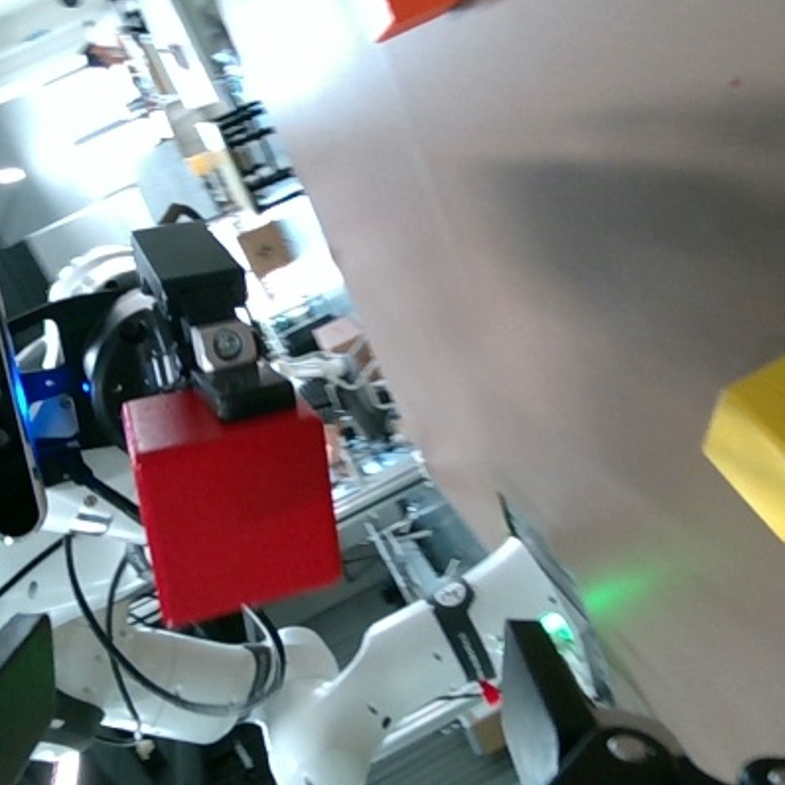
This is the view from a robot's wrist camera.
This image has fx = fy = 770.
**How much higher or lower than the tool line is the red block at (233,494), as seen by the wrist camera in millimetres? Format: JSON Count up as positive.**
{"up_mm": 7}

**To get my fingers lined up with the red block at (233,494), which way and how far do I move sideways in millimetres? Format: JSON Use signs: + is right.**
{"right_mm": -21}

**Compute the depth of the red block at (233,494) in camera coordinates. In millimetres, please. Format: JSON**
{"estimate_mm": 243}

